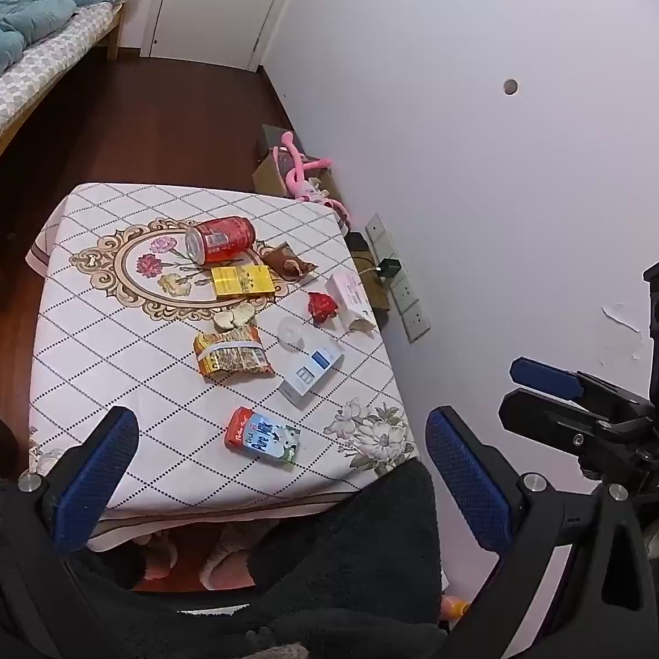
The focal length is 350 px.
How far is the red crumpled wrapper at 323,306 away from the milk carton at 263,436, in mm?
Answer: About 232 millimeters.
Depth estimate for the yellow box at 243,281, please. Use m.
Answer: It's 0.544 meters away.
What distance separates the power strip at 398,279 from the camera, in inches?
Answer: Looks like 38.7 inches.
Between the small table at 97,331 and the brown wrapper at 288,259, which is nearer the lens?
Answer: The small table, it seems.
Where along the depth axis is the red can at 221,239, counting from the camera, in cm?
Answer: About 52.2 centimeters.
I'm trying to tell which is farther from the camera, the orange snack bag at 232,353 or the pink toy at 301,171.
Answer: The farther one is the pink toy.
